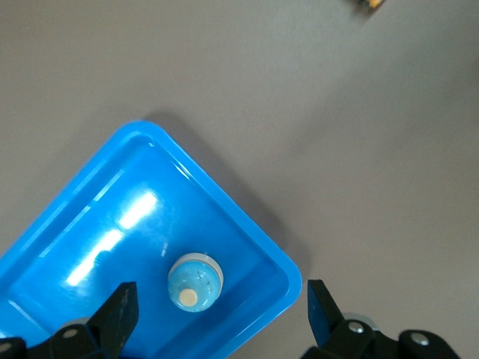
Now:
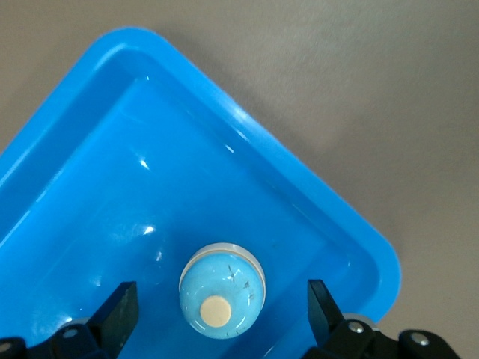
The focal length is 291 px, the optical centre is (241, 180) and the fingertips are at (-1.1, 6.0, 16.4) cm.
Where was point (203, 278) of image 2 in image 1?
[182, 277]
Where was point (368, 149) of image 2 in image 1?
[296, 203]
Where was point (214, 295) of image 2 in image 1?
[187, 288]
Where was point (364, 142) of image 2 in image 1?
[294, 198]
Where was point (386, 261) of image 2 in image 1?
[292, 276]
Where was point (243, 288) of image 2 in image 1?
[205, 285]
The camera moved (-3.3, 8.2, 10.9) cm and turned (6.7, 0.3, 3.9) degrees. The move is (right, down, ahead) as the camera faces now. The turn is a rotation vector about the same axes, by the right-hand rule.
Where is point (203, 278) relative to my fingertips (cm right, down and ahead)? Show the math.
Match in image 1: (182, 277)
Lens distortion: small
Corrected for the turn = (182, 277) rotated by (-6.7, -0.3, -3.9) degrees = (186, 321)
Shift in y = 321 - 278 = 43 px
Pixels from centre = 321 - 180 = 141 px
Depth = (focal length · move down - pixels from centre · move ahead) / shift = (291 · 8.2 - 141 · 10.9) / 43 = (2386.2 - 1536.9) / 43 = 849.3 / 43 = 19.8 cm
Right of the camera = (x - centre x) · depth / focal length = (203 - 241) · 19.8 / 291 = -2.6 cm
Down from the camera = (y - centre y) · depth / focal length = (278 - 180) · 19.8 / 291 = 6.7 cm
Offset = (right, down, depth) - fingertips = (-2.6, 6.7, 19.8) - (-1.1, 6.0, 16.4) = (-1.5, 0.7, 3.4) cm
Would closing now pinch that exact spot? no
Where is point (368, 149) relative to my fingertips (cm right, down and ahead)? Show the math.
Match in image 1: (296, 203)
Lens distortion: small
Corrected for the turn = (296, 203) rotated by (-6.7, -0.3, -3.9) degrees = (298, 234)
Shift in y = 234 - 149 = 85 px
Pixels from centre = 234 - 180 = 54 px
Depth = (focal length · move down - pixels from centre · move ahead) / shift = (291 · 8.2 - 54 · 10.9) / 85 = (2386.2 - 588.6) / 85 = 1797.6 / 85 = 21.1 cm
Right of the camera ≈ 9.4 cm
Down from the camera ≈ -2.3 cm
Offset = (right, down, depth) - fingertips = (9.4, -2.3, 21.1) - (-1.1, 6.0, 16.4) = (10.5, -8.3, 4.7) cm
Would closing now pinch that exact spot? no
